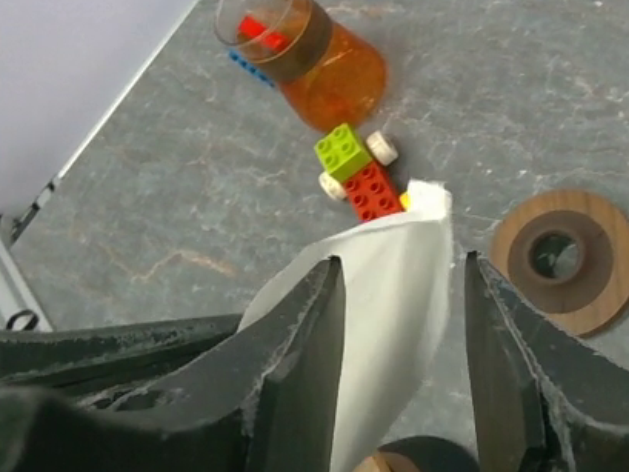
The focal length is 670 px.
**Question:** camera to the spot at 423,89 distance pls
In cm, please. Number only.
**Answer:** 53.6

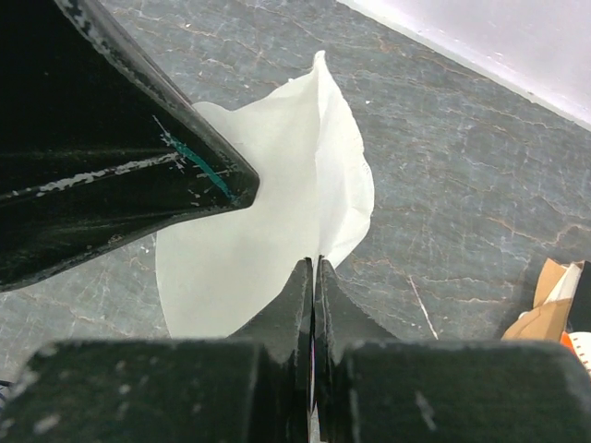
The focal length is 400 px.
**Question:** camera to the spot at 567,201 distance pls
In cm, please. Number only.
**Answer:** 44.3

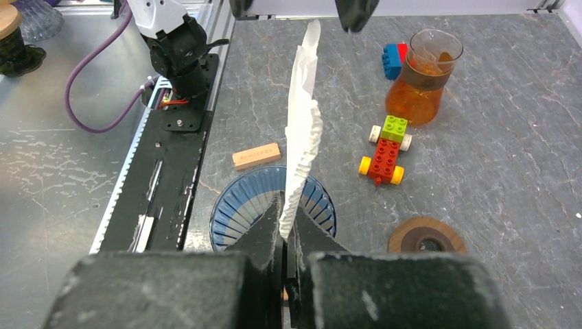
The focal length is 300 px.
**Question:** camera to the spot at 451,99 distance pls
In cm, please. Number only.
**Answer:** 52.7

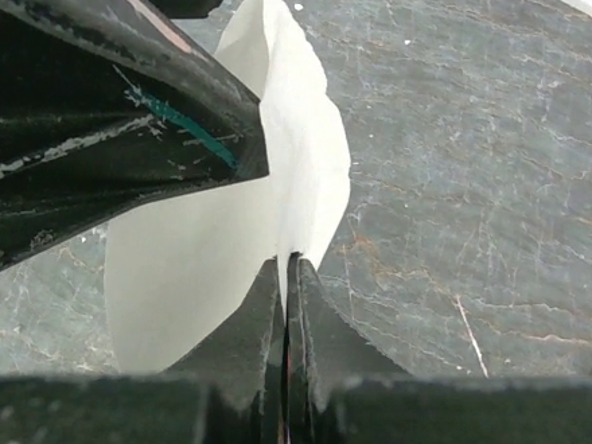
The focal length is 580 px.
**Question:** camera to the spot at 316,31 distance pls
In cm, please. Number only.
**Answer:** 48.9

